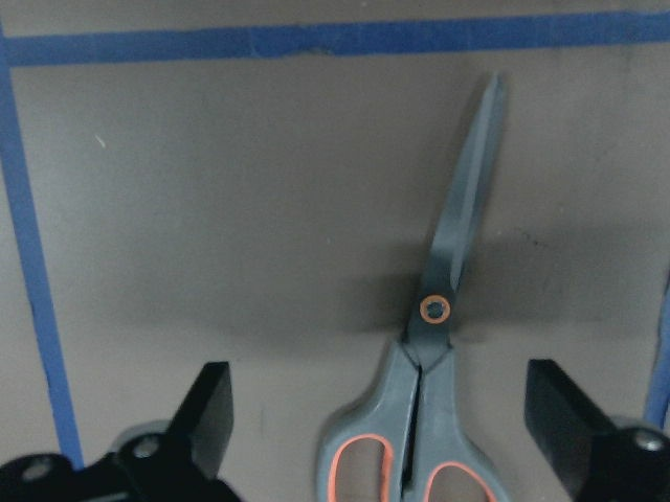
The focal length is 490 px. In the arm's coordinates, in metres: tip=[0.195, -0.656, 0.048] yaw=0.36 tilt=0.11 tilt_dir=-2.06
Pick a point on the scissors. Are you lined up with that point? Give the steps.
Scissors: at (408, 415)
Spot straight below the gripper: (382, 316)
Gap right in the picture ≈ 0.011 m
Gap up in the picture ≈ -0.042 m
Picture right, in the arm's axes = (cos(yaw), sin(yaw)) = (cos(0.36), sin(0.36)) = (0.936, 0.352)
Picture up, in the arm's axes = (-sin(yaw), cos(yaw)) = (-0.352, 0.936)
Move = gap right × picture right + gap up × picture up = 0.011 × (0.936, 0.352) + (-0.042) × (-0.352, 0.936) = (0.025, -0.035) m
New position = tip + move = (0.195, -0.656) + (0.025, -0.035) = (0.220, -0.691) m
Length of the move = √(0.025² + (-0.035)²) = 0.043 m
Lined up (within 0.02 m)? 0.043 ≥ 0.02, so no
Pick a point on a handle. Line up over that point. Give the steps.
Handle: at (382, 417)
Spot straight below the gripper: (382, 316)
Gap right in the picture ≈ 0.001 m
Gap up in the picture ≈ -0.044 m
Picture right, in the arm's axes = (cos(yaw), sin(yaw)) = (cos(0.36), sin(0.36)) = (0.936, 0.352)
Picture up, in the arm's axes = (-sin(yaw), cos(yaw)) = (-0.352, 0.936)
Move = gap right × picture right + gap up × picture up = 0.001 × (0.936, 0.352) + (-0.044) × (-0.352, 0.936) = (0.016, -0.041) m
New position = tip + move = (0.195, -0.656) + (0.016, -0.041) = (0.211, -0.697) m
Length of the move = √(0.016² + (-0.041)²) = 0.044 m
Lined up already (within 0.02 m)? 0.044 ≥ 0.02, so no
